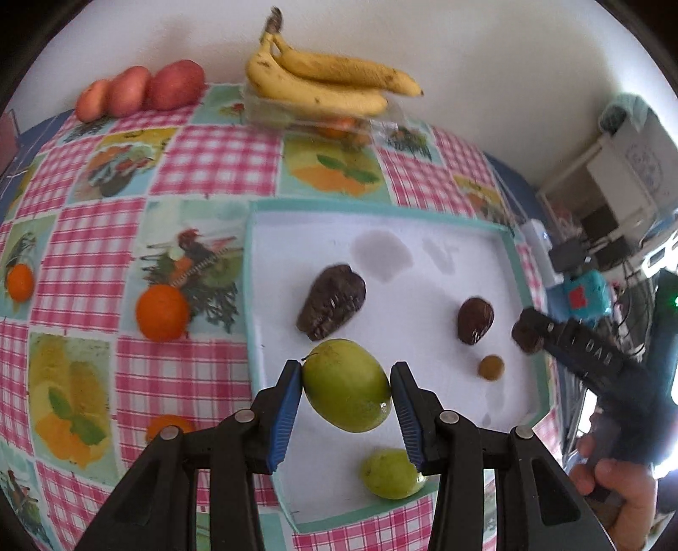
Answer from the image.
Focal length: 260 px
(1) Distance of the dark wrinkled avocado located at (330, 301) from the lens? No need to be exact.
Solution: approx. 16 cm
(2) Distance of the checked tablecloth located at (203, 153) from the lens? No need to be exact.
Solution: approx. 20 cm
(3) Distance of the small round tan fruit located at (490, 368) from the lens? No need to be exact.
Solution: approx. 20 cm
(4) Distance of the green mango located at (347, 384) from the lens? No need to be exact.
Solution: approx. 10 cm
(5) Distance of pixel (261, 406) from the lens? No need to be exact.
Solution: approx. 8 cm
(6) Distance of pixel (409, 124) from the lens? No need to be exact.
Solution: approx. 34 cm
